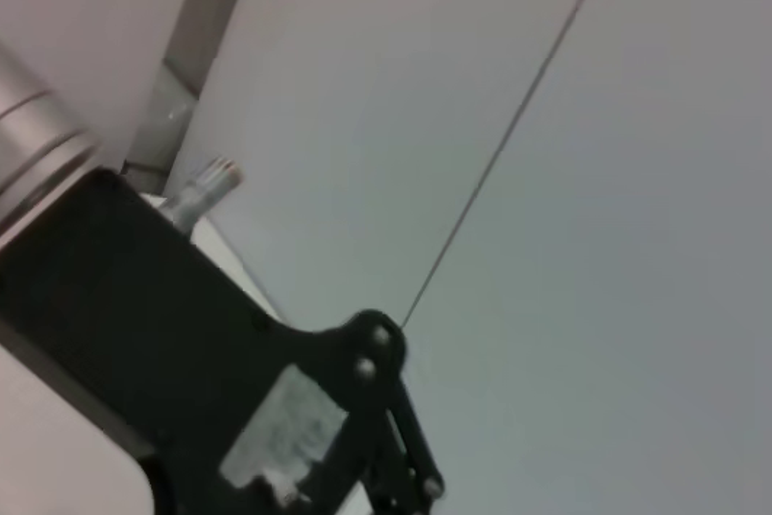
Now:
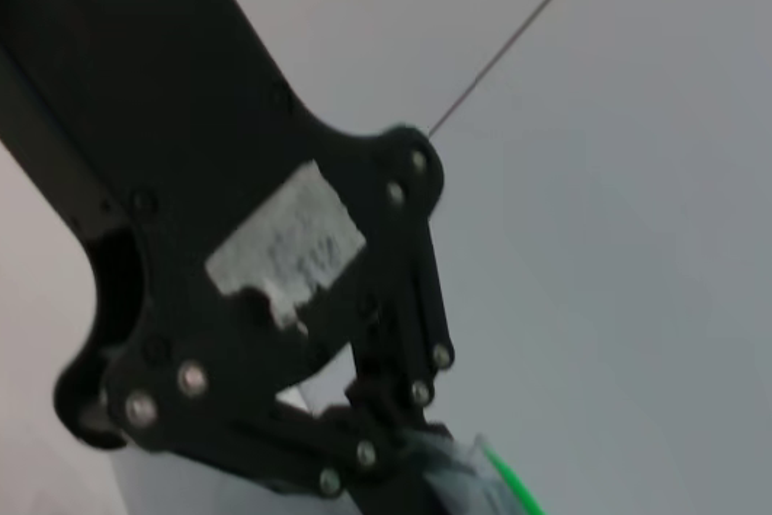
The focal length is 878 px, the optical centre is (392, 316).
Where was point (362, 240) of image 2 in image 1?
[344, 414]
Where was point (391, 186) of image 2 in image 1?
[362, 362]
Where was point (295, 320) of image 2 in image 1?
[298, 495]
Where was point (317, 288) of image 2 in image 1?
[313, 463]
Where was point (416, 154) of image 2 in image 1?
[379, 329]
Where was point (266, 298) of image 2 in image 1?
[269, 486]
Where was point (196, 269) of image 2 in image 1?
[213, 475]
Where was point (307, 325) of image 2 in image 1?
[308, 495]
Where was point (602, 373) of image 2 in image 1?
[664, 426]
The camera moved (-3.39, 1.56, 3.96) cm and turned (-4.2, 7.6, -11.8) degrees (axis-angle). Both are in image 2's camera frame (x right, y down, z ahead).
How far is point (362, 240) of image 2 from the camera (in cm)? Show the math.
In image 1: (344, 414)
Lens distortion: small
Corrected for the turn = (344, 414) rotated by (4.2, -7.6, 11.8) degrees = (214, 327)
Disparity in x = 214 - 362 = -148 px
Pixels from centre = 214 - 392 = -178 px
Depth = (focal length · move right - pixels from centre · move ahead) / disparity = (878 · (-3.39) - (-178) · 3.96) / (-148) = (-2976.42 - (-704.88)) / (-148) = -2271.54 / (-148) = 15.3 cm
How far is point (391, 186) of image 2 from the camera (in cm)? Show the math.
In image 1: (362, 362)
Lens distortion: small
Corrected for the turn = (362, 362) rotated by (4.2, -7.6, 11.8) degrees = (243, 279)
Disparity in x = 243 - 391 = -148 px
Pixels from centre = 243 - 392 = -149 px
Depth = (focal length · move right - pixels from centre · move ahead) / disparity = (878 · (-3.39) - (-149) · 3.96) / (-148) = (-2976.42 - (-590.04)) / (-148) = -2386.38 / (-148) = 16.1 cm
